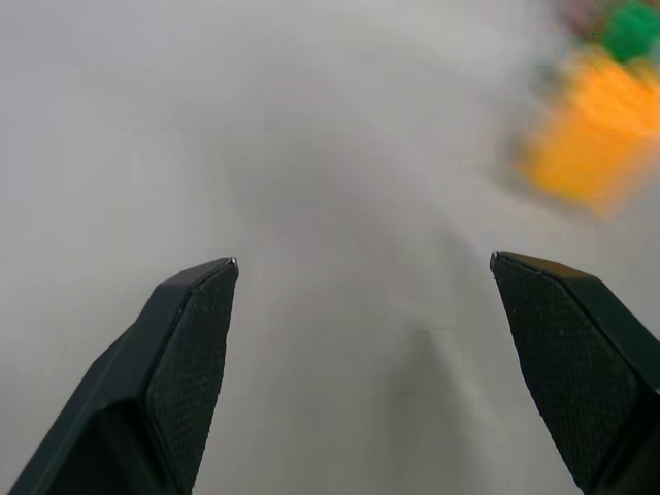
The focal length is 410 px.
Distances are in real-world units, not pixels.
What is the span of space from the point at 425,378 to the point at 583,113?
0.099 meters

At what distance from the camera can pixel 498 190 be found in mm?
146

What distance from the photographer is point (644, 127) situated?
128mm

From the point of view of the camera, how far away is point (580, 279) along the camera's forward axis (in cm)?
7.2

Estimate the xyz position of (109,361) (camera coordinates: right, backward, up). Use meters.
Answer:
(-0.033, -0.061, -0.017)

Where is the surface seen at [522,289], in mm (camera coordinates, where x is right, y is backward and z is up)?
(41, -86, -8)

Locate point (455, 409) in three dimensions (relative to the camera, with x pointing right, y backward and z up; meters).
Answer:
(0.031, -0.099, -0.039)

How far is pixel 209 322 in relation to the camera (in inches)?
3.16

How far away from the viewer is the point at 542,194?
14.9 centimetres

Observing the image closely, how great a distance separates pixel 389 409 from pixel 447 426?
0.046ft

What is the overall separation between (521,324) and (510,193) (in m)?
0.074

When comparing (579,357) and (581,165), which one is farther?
(581,165)

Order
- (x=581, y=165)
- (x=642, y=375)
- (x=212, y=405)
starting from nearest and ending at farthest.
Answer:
(x=642, y=375), (x=212, y=405), (x=581, y=165)

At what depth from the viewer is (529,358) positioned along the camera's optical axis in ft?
0.272

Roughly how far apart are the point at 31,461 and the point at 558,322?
8.3 centimetres

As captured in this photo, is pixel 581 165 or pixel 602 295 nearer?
pixel 602 295

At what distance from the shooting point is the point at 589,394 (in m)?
0.064

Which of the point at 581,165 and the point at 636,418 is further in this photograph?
the point at 581,165

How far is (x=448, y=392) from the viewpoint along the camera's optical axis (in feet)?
0.335

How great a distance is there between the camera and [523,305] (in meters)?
0.086

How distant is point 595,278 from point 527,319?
0.054 ft

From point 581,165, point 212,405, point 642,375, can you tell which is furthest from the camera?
point 581,165
